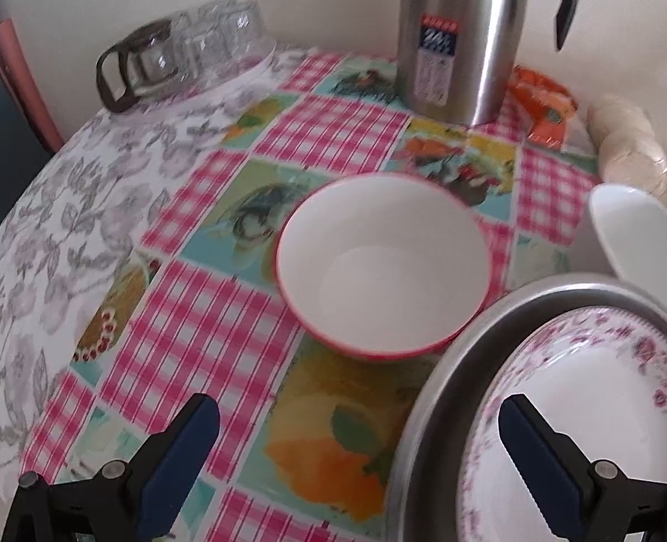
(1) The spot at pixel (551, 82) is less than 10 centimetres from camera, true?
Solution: No.
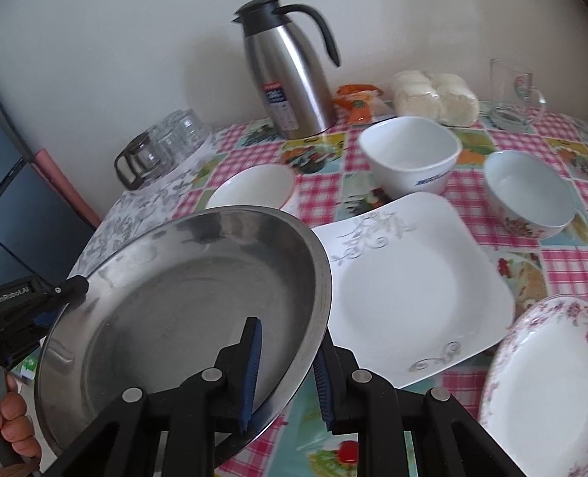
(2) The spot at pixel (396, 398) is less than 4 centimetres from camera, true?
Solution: No.
